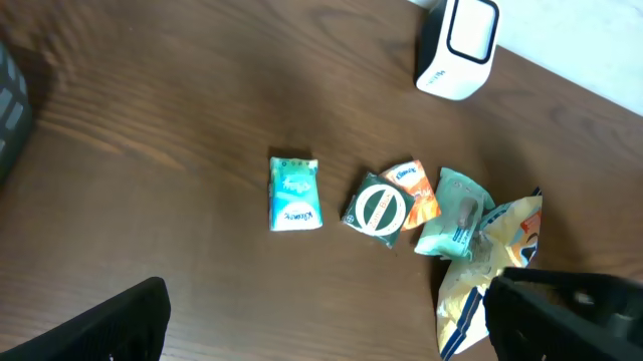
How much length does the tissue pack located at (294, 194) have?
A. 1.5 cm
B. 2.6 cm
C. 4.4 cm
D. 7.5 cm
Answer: D
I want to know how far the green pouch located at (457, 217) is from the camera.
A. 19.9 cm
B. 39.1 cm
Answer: B
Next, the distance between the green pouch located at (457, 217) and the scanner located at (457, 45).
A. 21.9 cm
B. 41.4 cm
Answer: A
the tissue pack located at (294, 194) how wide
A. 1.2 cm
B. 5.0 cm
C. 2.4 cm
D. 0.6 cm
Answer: B
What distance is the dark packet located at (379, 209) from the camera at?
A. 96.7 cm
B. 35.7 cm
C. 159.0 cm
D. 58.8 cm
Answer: B
